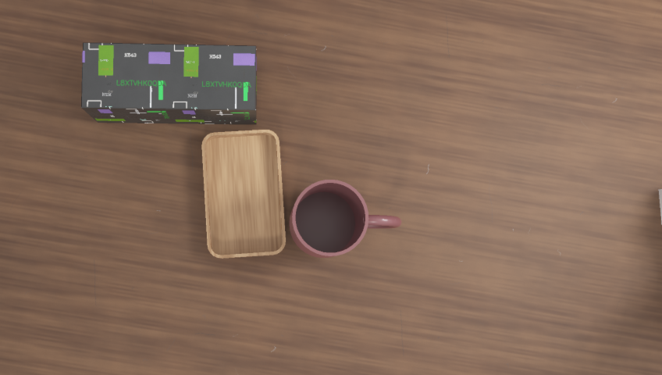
### How far does the box at (169, 83) lie from the point of view of this shot?
A) 151 centimeters
B) 86 centimeters
C) 264 centimeters
D) 49 centimeters
B) 86 centimeters

### Distance of the mug at (332, 219) relative to the box at (169, 83)?
A) 44 centimeters
B) 184 centimeters
C) 22 centimeters
D) 90 centimeters
C) 22 centimeters

### Estimate depth: the point at (233, 225).
A) 166 centimeters
B) 292 centimeters
C) 94 centimeters
D) 516 centimeters
C) 94 centimeters

### Say the depth of the mug at (332, 219).
A) 140 centimeters
B) 64 centimeters
C) 94 centimeters
D) 43 centimeters
C) 94 centimeters

### For this image, is the point at (45, 166) less than 50 centimeters away from the camera?
A) Yes
B) No
B) No

### Find the depth of the tray at (243, 194).
A) 94 centimeters
B) 49 centimeters
A) 94 centimeters

